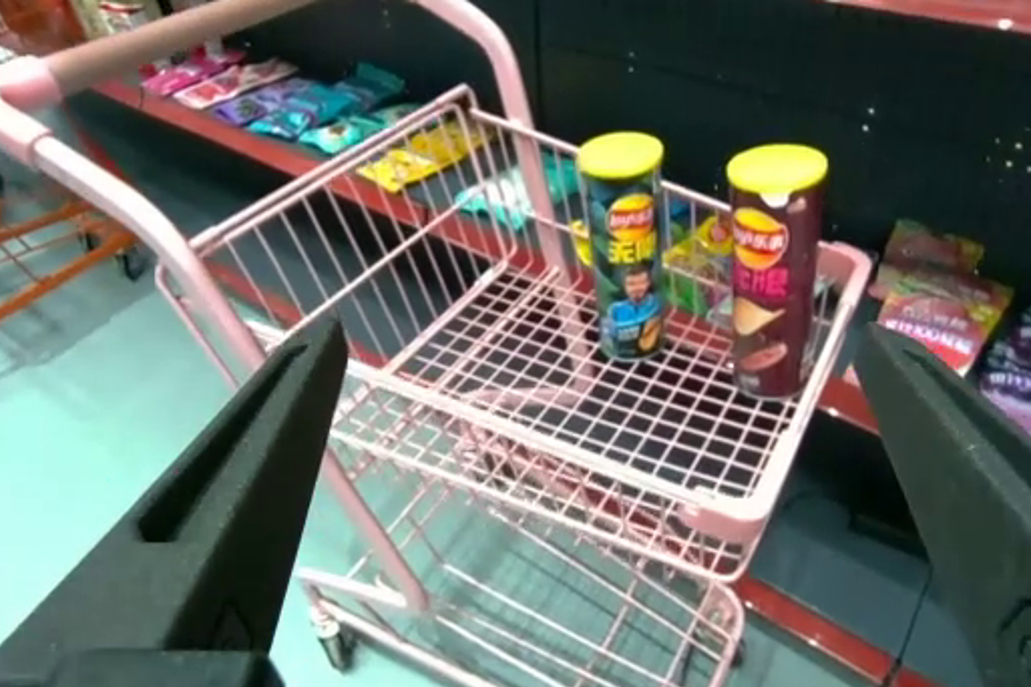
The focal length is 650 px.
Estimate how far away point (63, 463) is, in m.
1.443
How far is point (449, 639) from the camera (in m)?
1.041
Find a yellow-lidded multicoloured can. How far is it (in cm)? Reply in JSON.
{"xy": [622, 157], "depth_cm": 53.0}
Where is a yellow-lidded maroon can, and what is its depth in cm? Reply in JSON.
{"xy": [778, 171], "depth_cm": 46.2}
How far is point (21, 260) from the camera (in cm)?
191.1
